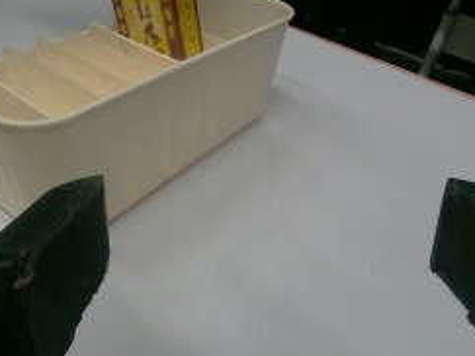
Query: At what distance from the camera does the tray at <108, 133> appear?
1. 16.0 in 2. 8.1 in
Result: 2
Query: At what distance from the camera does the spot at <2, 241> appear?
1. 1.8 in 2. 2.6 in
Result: 2
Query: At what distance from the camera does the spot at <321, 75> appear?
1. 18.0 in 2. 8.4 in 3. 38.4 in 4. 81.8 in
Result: 1
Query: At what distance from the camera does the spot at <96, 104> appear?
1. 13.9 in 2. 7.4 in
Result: 2
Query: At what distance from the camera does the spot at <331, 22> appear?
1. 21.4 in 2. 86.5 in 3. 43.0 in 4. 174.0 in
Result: 2
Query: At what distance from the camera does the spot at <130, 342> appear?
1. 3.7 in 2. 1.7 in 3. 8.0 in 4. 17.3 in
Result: 3
